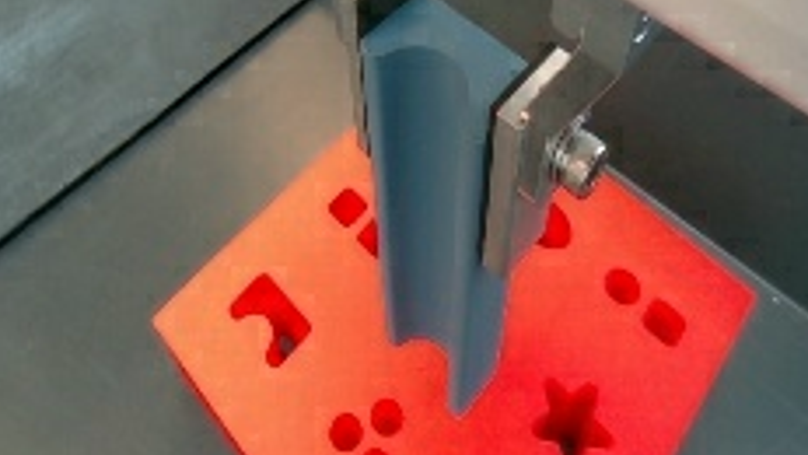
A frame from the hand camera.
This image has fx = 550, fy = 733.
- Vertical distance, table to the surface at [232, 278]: 5 cm
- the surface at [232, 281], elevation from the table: 5 cm
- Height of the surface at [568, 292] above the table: 5 cm
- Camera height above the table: 29 cm
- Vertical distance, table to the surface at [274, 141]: 0 cm
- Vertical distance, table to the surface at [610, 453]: 5 cm
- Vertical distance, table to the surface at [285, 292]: 5 cm
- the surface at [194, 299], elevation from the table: 5 cm
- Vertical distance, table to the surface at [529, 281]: 5 cm
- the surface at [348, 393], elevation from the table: 5 cm
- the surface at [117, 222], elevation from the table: 0 cm
